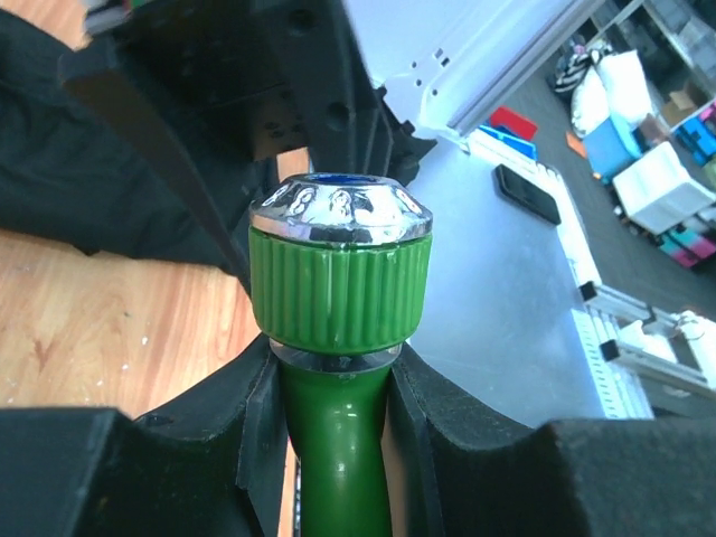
distance camera to the point at (280, 437) (feet) = 0.4
camera depth of the point at (633, 197) (feet) = 11.6
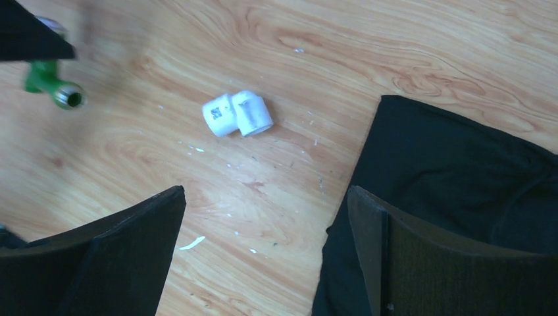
distance camera to the point at (358, 68) (feet) = 0.9
camera depth of the point at (70, 14) (feet) = 1.2
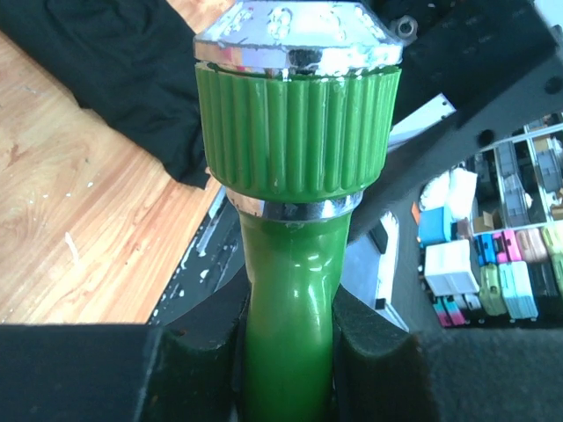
distance camera to the point at (450, 281) (feet) = 11.6
camera depth of the point at (455, 183) (feet) = 13.5
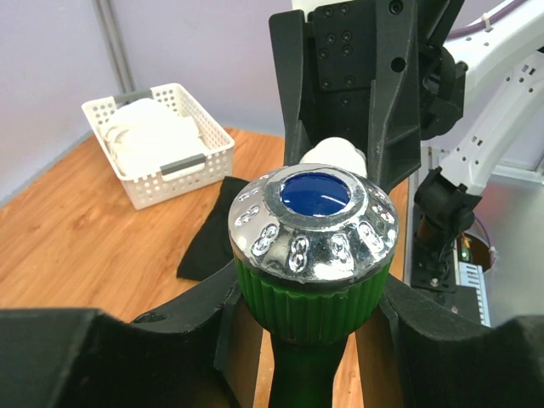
distance camera to the point at (396, 44) (feet) = 0.6
camera depth of the point at (395, 370) (feet) = 0.2
